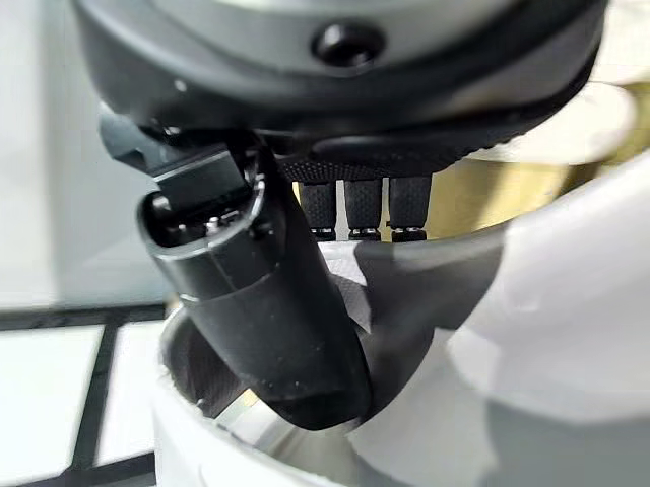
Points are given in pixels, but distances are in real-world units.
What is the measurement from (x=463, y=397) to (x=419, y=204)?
0.078 metres

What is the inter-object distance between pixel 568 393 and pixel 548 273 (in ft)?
0.126

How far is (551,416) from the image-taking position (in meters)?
0.092

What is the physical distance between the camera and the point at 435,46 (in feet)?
0.148

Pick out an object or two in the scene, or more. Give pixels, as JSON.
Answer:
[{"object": "slipper", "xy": [528, 336]}]

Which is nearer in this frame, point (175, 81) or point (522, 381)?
point (175, 81)

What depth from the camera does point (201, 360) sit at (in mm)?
82

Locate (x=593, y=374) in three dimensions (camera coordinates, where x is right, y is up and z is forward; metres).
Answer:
(0.085, -0.038, 0.096)

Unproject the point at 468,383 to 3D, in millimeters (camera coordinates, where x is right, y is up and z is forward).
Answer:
(50, -45, 107)

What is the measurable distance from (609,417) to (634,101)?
1.271ft

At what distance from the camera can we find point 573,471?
78 mm

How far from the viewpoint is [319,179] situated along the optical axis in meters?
0.089

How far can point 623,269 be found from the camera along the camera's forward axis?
0.312 ft

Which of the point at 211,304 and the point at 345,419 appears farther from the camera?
the point at 345,419

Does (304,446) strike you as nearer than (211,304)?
No

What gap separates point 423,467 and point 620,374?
0.219 ft

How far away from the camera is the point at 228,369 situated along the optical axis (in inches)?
3.44

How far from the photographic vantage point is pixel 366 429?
0.319 ft
